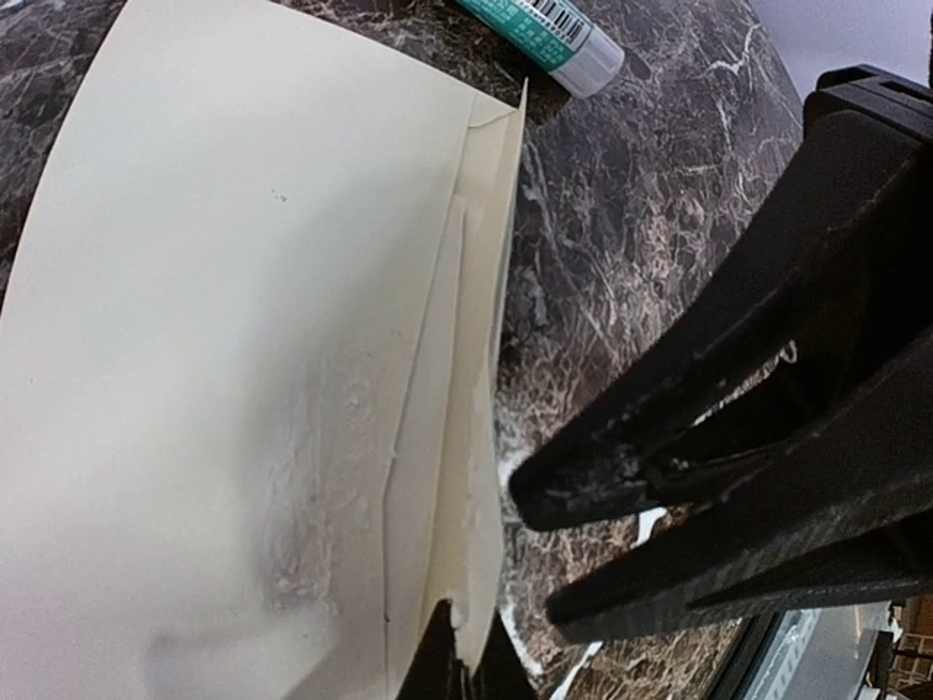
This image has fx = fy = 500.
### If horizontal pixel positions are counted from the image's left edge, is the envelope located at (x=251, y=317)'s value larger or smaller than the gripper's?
smaller

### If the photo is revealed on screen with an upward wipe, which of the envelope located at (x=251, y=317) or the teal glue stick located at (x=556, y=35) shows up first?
the envelope

